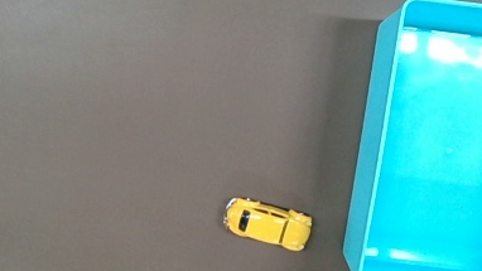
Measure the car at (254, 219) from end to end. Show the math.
Physical span ≈ 11.0 cm
Edge pixels: (224, 211), (311, 235)
Span in pixels = √((311 - 224)² + (235 - 211)²) = 90 px
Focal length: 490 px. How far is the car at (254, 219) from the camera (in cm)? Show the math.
Depth = focal length · physical span / span in pixels = 490 · 11.0 / 90 = 59.9 cm
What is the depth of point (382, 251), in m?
0.624
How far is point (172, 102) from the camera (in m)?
0.611
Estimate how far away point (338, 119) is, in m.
0.608
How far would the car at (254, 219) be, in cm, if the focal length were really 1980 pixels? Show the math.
Depth = focal length · physical span / span in pixels = 1980 · 11.0 / 90 = 242.0 cm
